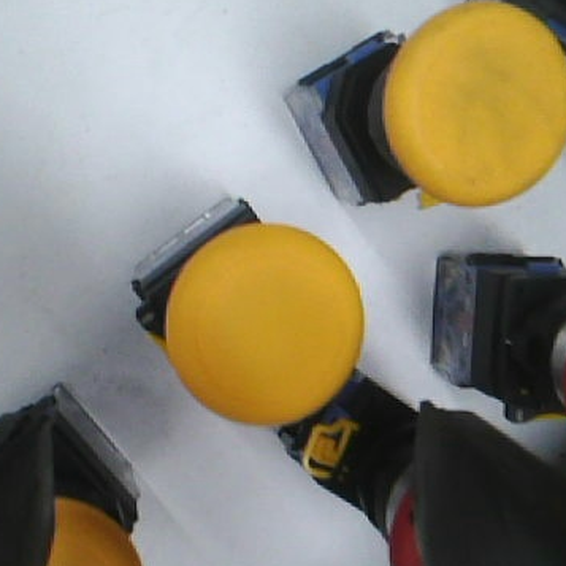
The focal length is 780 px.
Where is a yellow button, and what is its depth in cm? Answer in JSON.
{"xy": [265, 324], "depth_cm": 14.5}
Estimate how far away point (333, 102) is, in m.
0.19
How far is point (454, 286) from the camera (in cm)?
22.3
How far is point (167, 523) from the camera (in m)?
0.23
